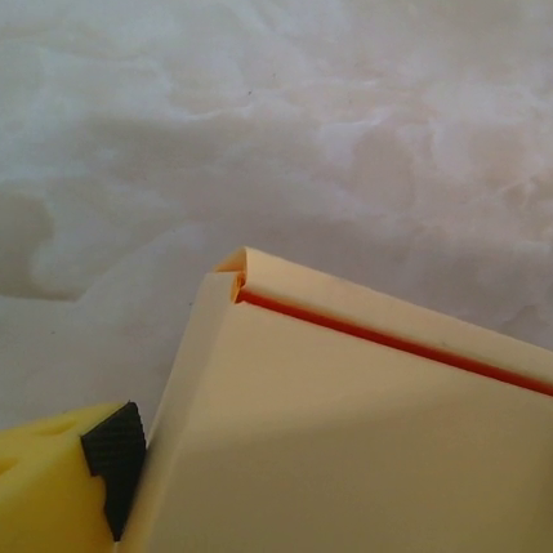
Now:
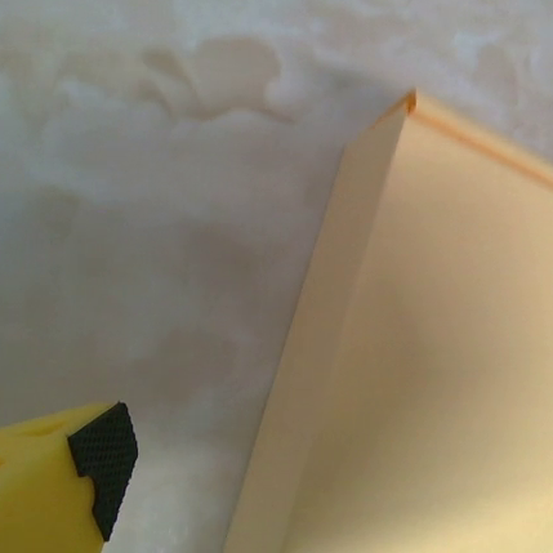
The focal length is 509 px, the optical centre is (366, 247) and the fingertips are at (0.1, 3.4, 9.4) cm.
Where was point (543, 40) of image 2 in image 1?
[448, 111]
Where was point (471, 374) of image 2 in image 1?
out of view
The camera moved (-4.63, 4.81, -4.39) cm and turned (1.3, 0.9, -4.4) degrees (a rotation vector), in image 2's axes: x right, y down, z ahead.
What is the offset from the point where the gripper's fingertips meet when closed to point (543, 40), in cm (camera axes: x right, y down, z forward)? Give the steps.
Match in image 1: (448, 111)
Lens distortion: small
Corrected for the turn = (448, 111) rotated by (-1.3, -0.9, 4.4) degrees = (449, 130)
Parallax in x = 449 - 543 = -94 px
Pixels from centre = 449 - 366 = 83 px
Depth = (focal length · move right - pixels from centre · move ahead) / parallax = (509 · (-4.63) - 83 · (-4.39)) / (-94) = (-2356.67 - (-364.37)) / (-94) = -1992.3 / (-94) = 21.2 cm
Right of the camera ≈ 7.5 cm
Down from the camera ≈ -8.8 cm
Offset = (right, down, depth) - fingertips = (7.5, -8.8, 21.2) - (0.1, 3.4, 9.4) = (7.4, -12.2, 11.8) cm
Is that point where the fingertips would close? no
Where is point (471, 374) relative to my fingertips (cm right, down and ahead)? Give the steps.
Match in image 1: out of view, so can't triangulate
Estimated depth ≈ 12.6 cm
Right of the camera = (x - centre x) · depth / focal length = (471 - 366) · 12.6 / 509 = 2.6 cm
Down from the camera = (y - centre y) · depth / focal length = (374 - 247) · 12.6 / 509 = 3.1 cm
Offset = (right, down, depth) - fingertips = (2.6, 3.1, 12.6) - (0.1, 3.4, 9.4) = (2.5, -0.3, 3.2) cm
Is that point where the fingertips would close? no
